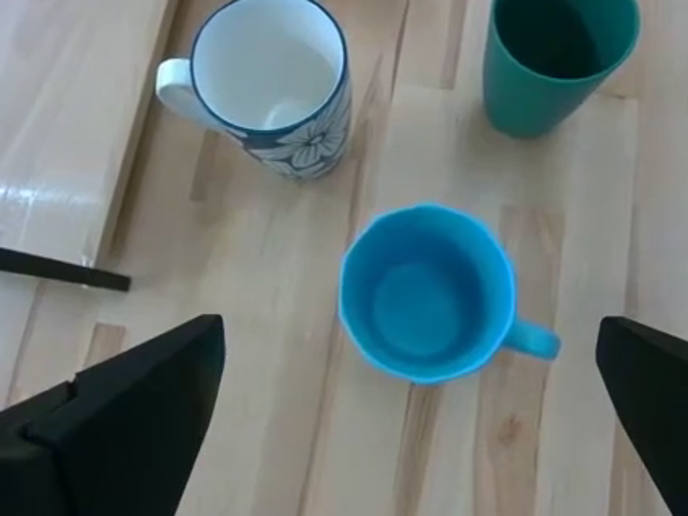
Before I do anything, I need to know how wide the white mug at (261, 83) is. about 0.093 meters
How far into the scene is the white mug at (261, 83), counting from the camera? about 0.308 meters
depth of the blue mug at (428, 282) about 0.349 meters
